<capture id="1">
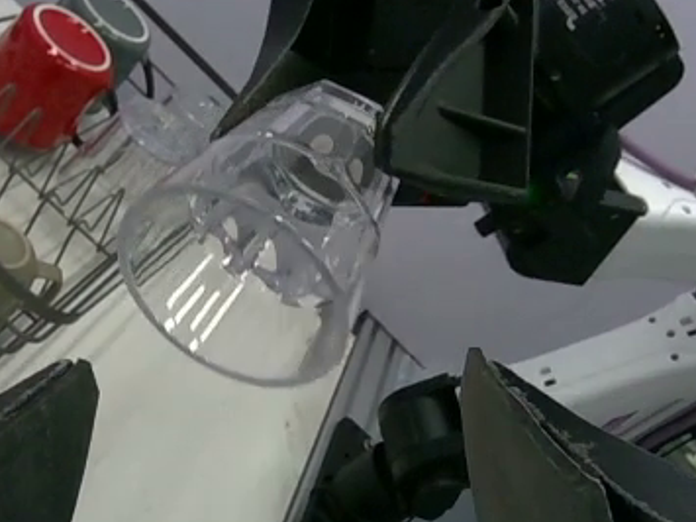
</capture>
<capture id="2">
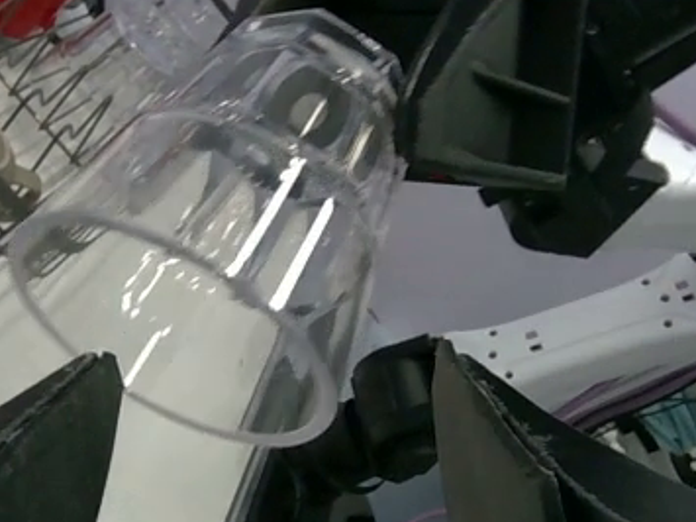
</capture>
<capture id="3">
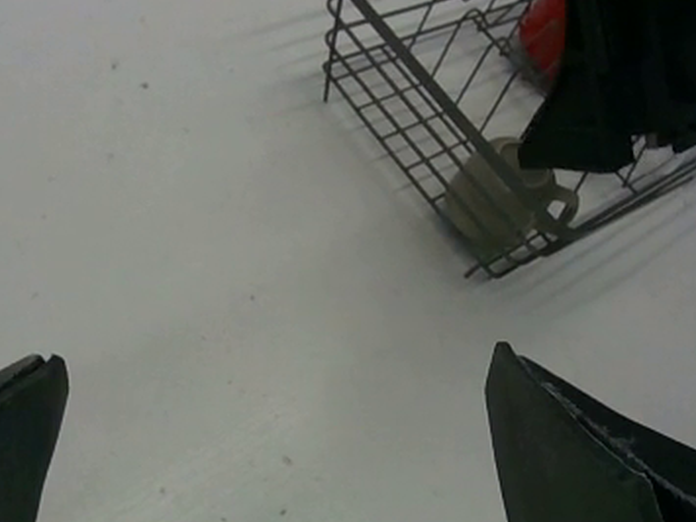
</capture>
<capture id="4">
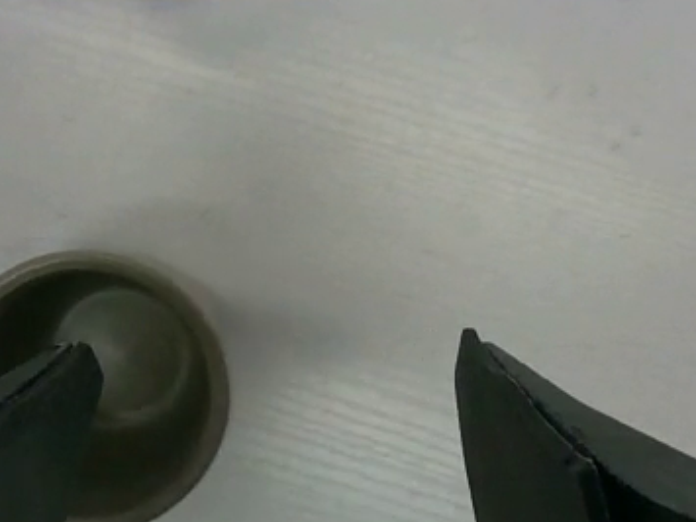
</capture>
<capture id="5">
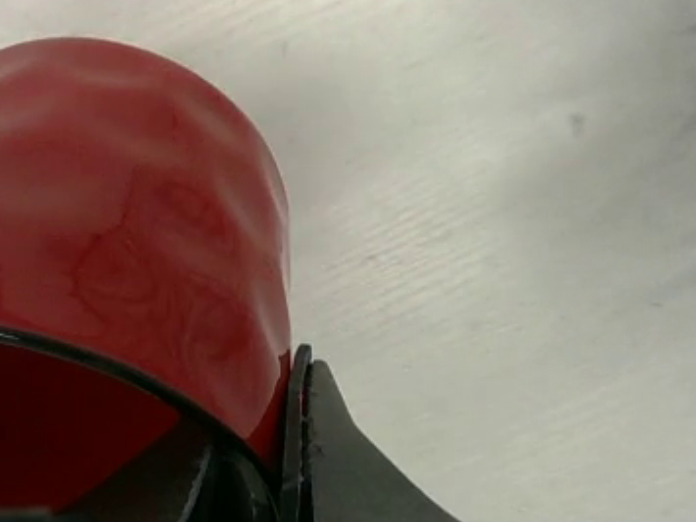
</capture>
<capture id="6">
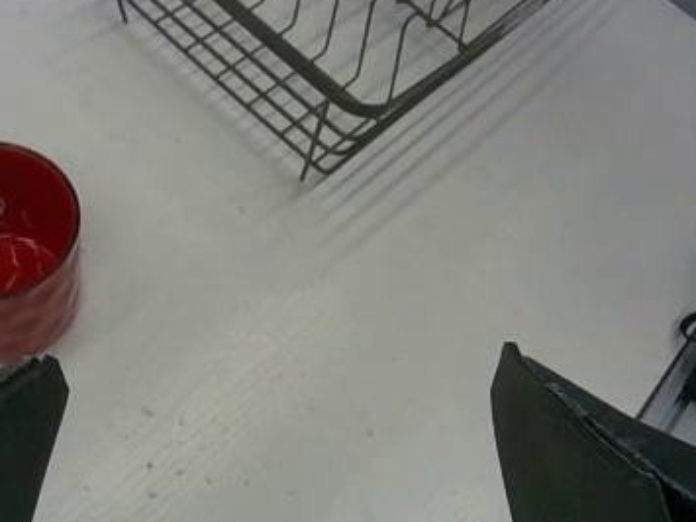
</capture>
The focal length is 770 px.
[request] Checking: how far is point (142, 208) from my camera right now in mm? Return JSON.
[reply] {"estimate_mm": 469}
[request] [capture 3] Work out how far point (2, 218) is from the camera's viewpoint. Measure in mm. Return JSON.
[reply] {"estimate_mm": 452}
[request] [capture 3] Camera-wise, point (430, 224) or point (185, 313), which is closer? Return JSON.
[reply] {"estimate": "point (185, 313)"}
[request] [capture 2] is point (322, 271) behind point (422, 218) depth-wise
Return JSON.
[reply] {"estimate": false}
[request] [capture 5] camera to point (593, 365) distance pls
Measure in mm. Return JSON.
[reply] {"estimate_mm": 267}
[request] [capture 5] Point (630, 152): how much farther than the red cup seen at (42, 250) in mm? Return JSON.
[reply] {"estimate_mm": 141}
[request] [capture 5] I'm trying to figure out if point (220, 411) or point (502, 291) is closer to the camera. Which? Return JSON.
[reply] {"estimate": "point (220, 411)"}
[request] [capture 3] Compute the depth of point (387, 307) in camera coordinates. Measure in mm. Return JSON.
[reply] {"estimate_mm": 511}
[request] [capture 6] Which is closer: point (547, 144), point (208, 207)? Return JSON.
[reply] {"estimate": "point (208, 207)"}
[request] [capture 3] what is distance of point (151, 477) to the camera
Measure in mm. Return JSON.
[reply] {"estimate_mm": 404}
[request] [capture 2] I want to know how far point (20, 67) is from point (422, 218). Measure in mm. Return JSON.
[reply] {"estimate_mm": 438}
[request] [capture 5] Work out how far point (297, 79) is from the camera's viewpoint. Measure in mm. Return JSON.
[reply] {"estimate_mm": 233}
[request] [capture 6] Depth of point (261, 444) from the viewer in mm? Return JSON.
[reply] {"estimate_mm": 418}
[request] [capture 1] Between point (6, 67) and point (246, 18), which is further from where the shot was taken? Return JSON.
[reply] {"estimate": "point (246, 18)"}
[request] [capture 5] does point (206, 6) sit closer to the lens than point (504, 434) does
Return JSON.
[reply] {"estimate": true}
